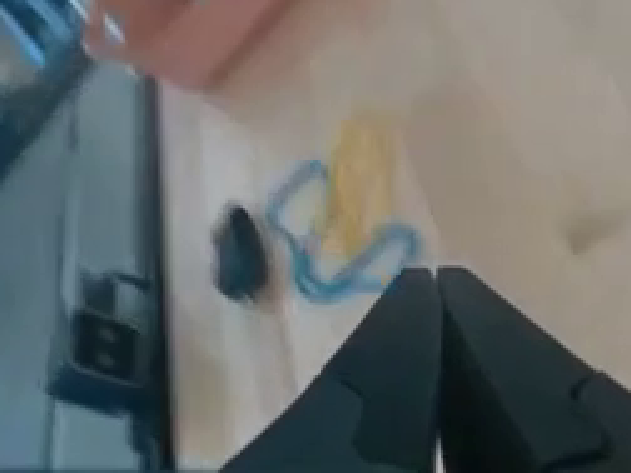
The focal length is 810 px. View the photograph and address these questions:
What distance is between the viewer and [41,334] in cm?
296.2

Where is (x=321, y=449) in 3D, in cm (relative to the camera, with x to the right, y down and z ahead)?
(0.1, 1.6, 6.2)

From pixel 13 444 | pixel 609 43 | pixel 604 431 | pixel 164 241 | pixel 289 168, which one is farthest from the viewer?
pixel 13 444

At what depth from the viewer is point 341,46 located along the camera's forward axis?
18.13 inches

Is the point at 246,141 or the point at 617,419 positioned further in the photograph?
the point at 246,141

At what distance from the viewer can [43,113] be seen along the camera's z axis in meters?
0.849

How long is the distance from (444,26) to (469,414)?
1.099 feet

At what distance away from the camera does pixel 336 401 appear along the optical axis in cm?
6.9

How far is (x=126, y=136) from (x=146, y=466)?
30.9cm

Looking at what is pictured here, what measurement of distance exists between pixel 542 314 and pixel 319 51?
0.830ft

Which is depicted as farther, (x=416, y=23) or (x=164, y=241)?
(x=164, y=241)

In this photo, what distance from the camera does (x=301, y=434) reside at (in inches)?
2.51

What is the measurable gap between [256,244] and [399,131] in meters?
0.102

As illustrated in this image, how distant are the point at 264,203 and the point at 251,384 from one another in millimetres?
107

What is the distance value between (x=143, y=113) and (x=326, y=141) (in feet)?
0.878

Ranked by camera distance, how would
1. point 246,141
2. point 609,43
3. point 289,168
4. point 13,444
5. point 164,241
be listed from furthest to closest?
point 13,444 → point 164,241 → point 246,141 → point 289,168 → point 609,43

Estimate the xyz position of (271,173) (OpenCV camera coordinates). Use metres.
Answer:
(-0.024, -0.036, 0.463)

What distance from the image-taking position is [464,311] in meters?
0.090

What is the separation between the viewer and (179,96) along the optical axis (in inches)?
24.33

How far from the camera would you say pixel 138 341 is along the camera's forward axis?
469 mm

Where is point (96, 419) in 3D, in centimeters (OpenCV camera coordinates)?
(-12.8, 10.7, 49.2)

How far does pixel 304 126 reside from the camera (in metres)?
0.458

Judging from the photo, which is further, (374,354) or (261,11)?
(261,11)
